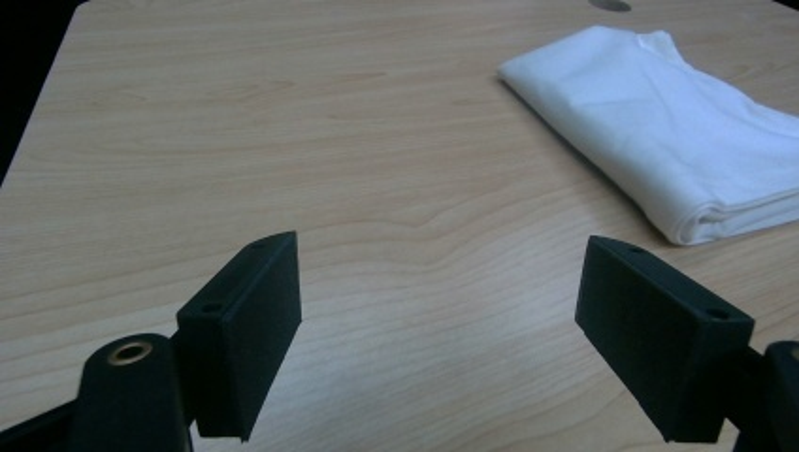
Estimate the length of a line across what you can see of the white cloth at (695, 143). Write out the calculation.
Actual span ≈ 18.5 cm
Endpoints: (580, 32), (780, 224)
Span in the image = sqrt((780 - 580)^2 + (224 - 32)^2) = 277 px
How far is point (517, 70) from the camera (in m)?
0.31
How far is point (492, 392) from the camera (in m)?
0.16
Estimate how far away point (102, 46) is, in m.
0.33
